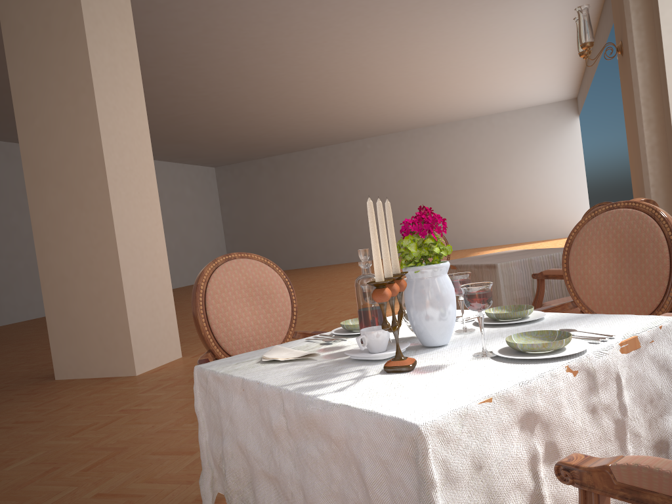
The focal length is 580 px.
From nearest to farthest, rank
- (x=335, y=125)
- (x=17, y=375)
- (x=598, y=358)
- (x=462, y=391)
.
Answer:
(x=462, y=391) → (x=598, y=358) → (x=17, y=375) → (x=335, y=125)

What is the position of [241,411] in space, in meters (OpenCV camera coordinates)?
(-0.20, 0.32, 1.21)

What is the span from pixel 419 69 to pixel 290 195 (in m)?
9.37

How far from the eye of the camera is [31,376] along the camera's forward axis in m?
5.57

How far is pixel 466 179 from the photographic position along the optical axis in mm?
18147

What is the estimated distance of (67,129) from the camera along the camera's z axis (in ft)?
16.2

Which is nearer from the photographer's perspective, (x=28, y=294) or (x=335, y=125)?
(x=28, y=294)

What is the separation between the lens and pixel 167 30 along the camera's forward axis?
7.87 meters

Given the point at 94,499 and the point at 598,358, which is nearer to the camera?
the point at 598,358

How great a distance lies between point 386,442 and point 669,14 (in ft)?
11.9

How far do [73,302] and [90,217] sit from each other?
77 cm

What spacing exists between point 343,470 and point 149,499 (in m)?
1.69

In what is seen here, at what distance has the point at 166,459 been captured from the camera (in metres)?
2.76

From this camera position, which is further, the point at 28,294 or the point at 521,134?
the point at 521,134

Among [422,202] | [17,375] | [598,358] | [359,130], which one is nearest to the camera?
[598,358]

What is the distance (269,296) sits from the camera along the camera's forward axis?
2.05 metres

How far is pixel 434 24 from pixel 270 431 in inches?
355

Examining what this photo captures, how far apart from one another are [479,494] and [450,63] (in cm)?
1154

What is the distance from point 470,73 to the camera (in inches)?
489

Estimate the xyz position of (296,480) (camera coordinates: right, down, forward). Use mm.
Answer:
(-72, 400, 1051)

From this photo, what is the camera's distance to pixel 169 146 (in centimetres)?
1604

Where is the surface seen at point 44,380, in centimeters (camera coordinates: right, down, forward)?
(-263, 110, 524)

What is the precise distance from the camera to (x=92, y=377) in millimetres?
5063
